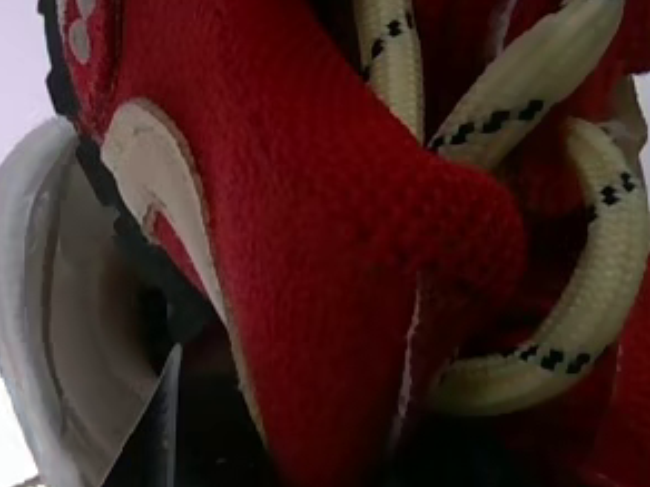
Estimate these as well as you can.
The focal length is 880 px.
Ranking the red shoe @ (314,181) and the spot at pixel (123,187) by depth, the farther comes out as the spot at pixel (123,187).
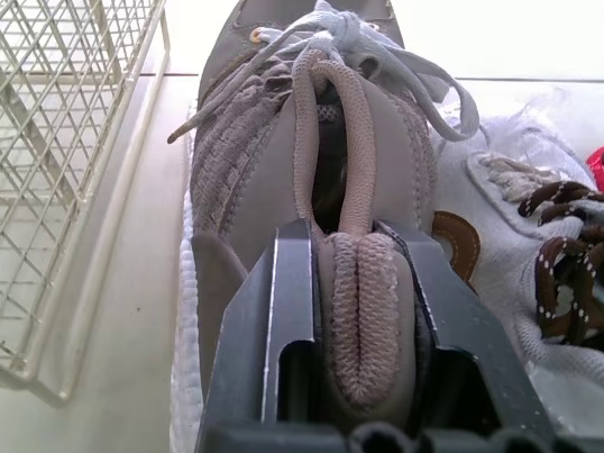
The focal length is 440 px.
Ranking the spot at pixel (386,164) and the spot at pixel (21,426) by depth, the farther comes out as the spot at pixel (21,426).
